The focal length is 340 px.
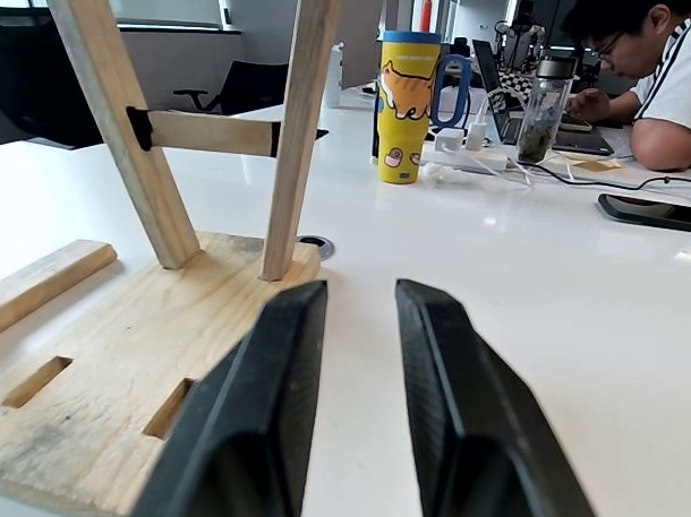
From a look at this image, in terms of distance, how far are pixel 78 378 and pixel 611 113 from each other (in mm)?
1372

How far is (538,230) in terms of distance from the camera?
1.421 feet

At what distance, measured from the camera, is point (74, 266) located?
0.313 metres

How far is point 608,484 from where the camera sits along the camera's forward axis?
169 mm

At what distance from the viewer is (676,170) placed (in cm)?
66.5

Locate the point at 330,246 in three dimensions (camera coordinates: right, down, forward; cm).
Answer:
(-1.7, -1.4, 38.2)

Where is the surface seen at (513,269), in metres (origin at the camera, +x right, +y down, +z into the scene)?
(0.173, 0.012, 0.351)

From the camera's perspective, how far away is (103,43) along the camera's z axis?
0.798 feet

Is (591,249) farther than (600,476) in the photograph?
Yes

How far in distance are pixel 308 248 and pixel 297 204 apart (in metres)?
0.073

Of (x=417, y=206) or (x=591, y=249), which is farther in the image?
(x=417, y=206)

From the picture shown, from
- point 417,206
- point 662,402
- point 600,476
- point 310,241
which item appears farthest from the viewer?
point 417,206

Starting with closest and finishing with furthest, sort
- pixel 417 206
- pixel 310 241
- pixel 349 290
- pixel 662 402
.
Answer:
pixel 662 402, pixel 349 290, pixel 310 241, pixel 417 206

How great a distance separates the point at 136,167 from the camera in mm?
265

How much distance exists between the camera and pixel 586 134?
0.910 metres

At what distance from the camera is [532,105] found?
64.8 centimetres

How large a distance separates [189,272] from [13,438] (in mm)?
151

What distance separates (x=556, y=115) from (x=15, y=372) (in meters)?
0.797

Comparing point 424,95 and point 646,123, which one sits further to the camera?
point 646,123

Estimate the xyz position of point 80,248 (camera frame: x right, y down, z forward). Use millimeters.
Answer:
(-252, -9, 335)

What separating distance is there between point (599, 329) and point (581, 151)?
66.6cm

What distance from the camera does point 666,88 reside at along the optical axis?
65.8cm

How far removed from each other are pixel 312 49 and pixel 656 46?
999 mm
